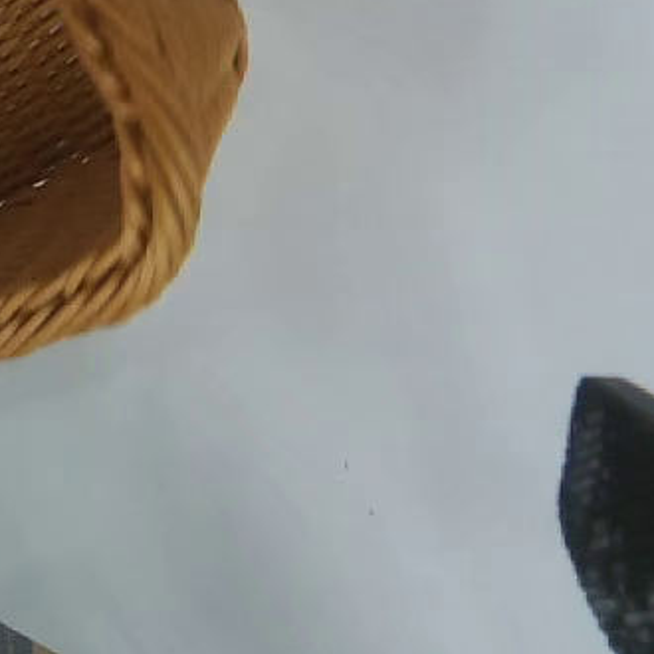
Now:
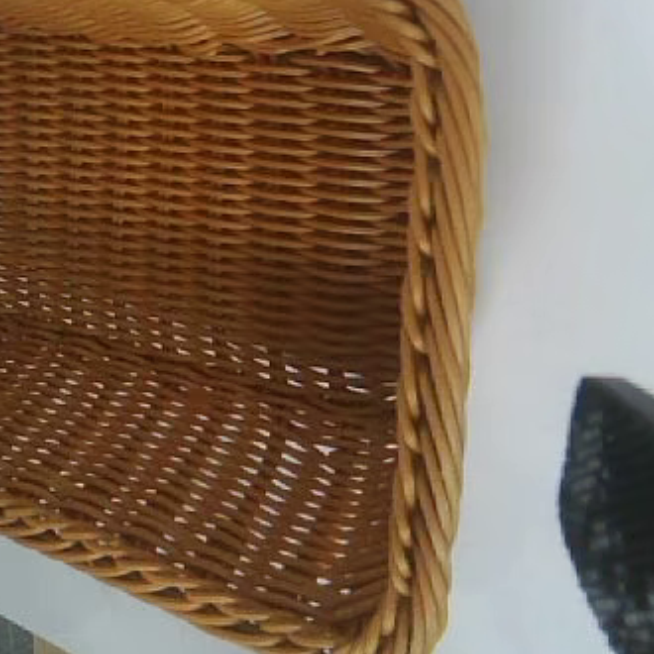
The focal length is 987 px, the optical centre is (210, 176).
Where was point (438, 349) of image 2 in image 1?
moved
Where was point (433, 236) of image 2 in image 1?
moved
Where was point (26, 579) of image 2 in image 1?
[25, 585]
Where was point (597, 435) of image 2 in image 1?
on the gripper
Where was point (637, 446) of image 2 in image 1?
on the gripper
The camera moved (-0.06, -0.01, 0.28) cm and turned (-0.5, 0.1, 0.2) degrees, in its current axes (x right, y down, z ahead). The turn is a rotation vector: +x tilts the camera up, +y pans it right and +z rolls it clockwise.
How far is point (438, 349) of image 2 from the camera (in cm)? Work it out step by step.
Match in image 1: it moved, so can't triangulate
Depth by eye ~ 20.9 cm
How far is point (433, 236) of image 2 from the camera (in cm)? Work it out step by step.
Match in image 1: it moved, so can't triangulate
Depth by eye ~ 20.4 cm
